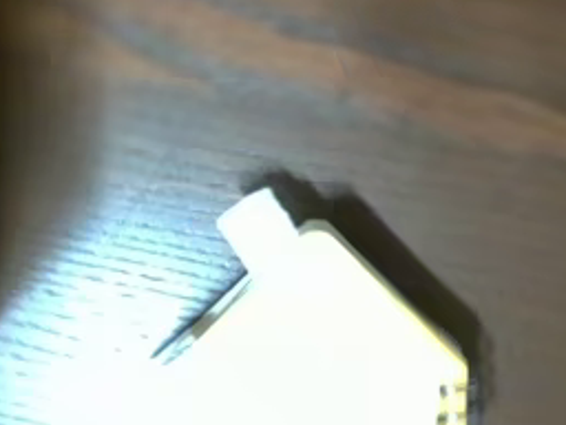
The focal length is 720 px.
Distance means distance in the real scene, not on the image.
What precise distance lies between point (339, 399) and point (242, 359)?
30mm

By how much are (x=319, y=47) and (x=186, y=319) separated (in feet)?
0.296

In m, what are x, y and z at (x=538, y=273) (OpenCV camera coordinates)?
(0.074, 0.018, 0.205)

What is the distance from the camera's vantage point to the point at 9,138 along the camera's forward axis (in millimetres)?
214

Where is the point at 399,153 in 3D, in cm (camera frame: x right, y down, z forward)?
(3.3, -1.7, 20.2)

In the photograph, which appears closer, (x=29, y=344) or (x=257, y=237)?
(x=257, y=237)

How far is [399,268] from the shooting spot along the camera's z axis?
0.686 ft

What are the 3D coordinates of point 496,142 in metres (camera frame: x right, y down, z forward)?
(0.060, -0.020, 0.198)

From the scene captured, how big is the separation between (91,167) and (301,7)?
7.6 centimetres

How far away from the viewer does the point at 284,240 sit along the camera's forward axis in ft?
0.649

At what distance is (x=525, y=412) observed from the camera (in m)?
0.215

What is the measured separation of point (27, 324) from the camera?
0.743 ft

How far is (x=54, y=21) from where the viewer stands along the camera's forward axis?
0.205 meters

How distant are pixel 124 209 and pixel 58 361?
5.4 centimetres

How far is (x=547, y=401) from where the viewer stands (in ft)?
0.698

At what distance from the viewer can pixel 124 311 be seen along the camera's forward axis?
22.2 centimetres

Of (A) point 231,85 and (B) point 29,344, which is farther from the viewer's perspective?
(B) point 29,344

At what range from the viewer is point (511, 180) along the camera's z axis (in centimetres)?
20.0

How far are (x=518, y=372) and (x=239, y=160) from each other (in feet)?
0.341

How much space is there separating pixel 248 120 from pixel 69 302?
0.079 m
